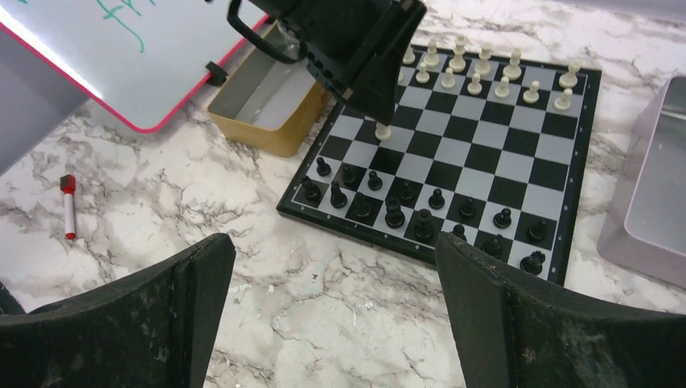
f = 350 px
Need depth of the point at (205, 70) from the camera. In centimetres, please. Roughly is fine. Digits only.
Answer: 51
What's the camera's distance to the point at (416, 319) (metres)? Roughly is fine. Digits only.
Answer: 0.32
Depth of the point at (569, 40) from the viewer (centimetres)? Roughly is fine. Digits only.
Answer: 45
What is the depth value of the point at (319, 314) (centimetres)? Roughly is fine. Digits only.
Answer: 34
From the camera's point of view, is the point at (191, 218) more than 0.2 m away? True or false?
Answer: true
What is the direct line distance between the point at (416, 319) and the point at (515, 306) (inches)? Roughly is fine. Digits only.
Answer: 10
